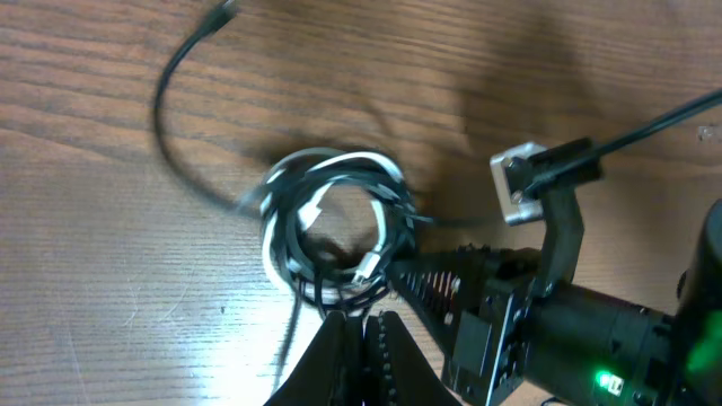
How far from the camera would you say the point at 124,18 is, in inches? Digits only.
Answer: 8.4
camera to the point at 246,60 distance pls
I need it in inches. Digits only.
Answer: 9.2
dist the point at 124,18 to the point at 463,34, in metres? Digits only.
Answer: 0.221
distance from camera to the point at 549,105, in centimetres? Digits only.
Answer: 29.4
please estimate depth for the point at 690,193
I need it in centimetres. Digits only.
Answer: 34.4
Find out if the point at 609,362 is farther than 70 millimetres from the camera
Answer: Yes.
